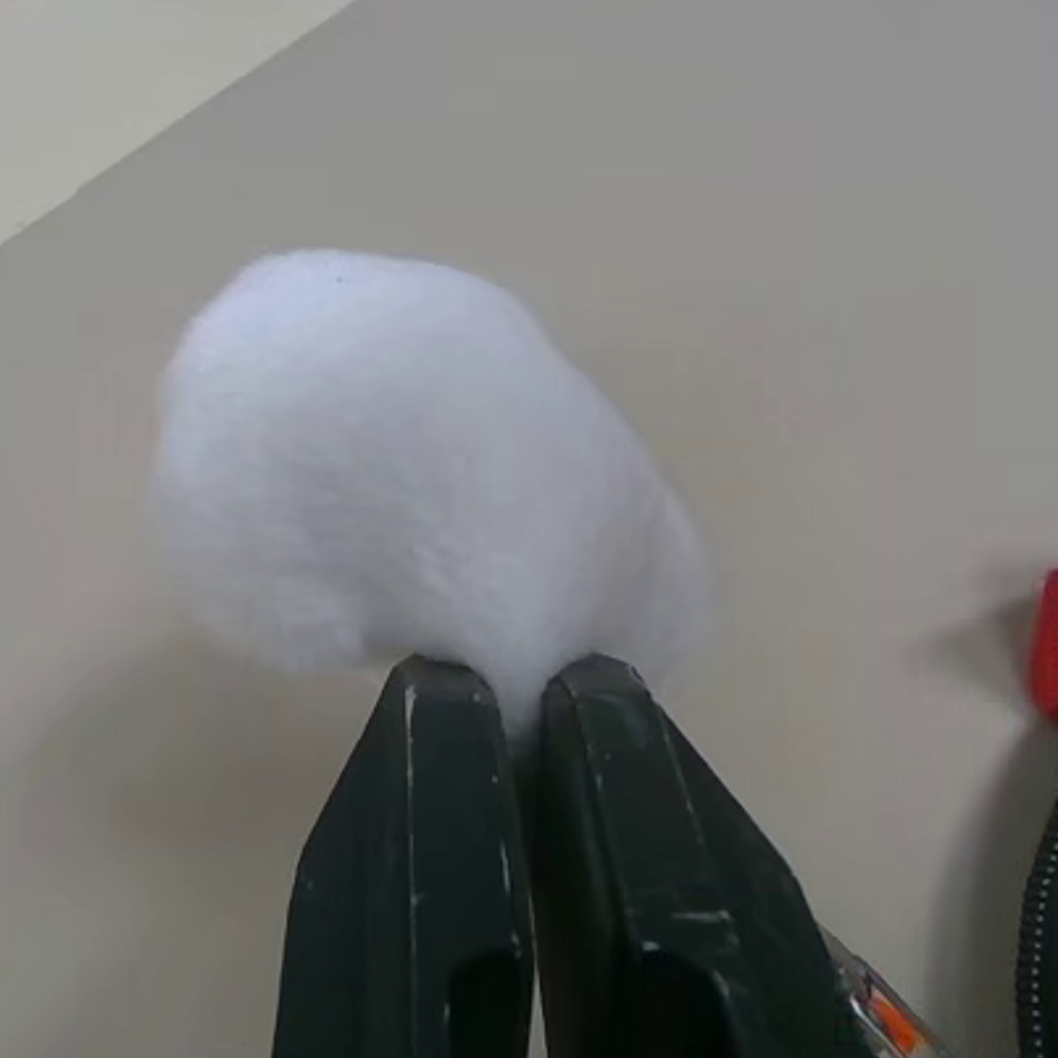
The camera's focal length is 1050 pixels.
What would a ruler say the soft white puff is, lengthwise (cm)?

6.0 cm

Set the gripper width for the soft white puff: how wide is it (cm)?

3.7 cm

What is the distance between the camera and the soft white puff (cm)?

8.9 cm

